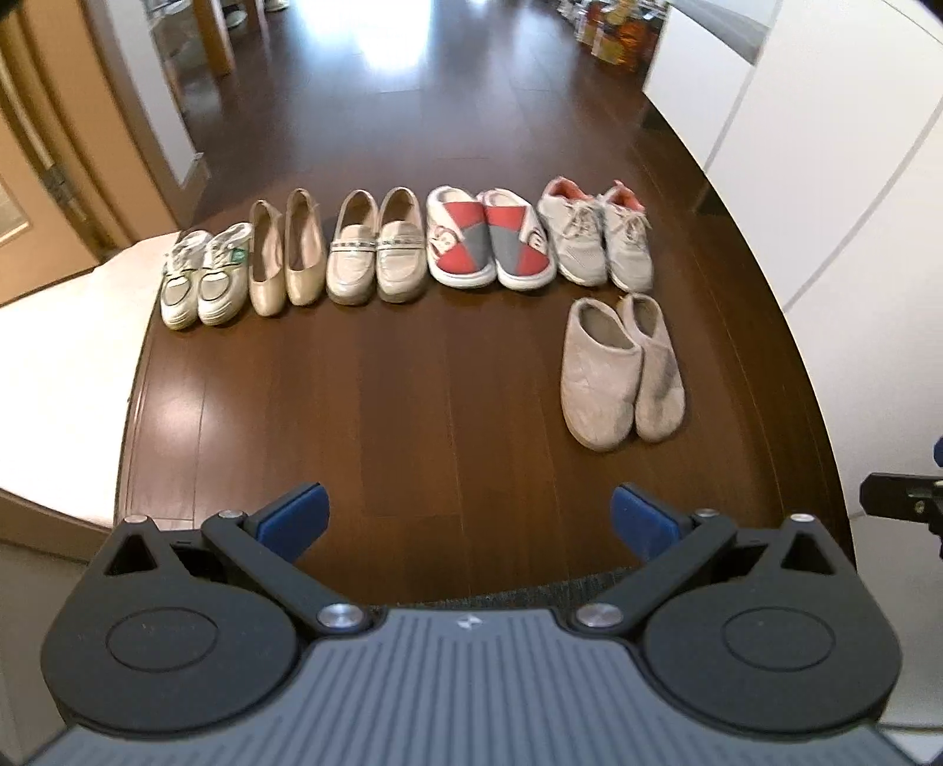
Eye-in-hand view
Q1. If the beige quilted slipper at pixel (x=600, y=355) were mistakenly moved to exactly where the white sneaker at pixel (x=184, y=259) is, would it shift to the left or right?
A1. Left.

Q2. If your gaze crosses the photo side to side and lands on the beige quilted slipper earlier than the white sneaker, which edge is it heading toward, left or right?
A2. Left.

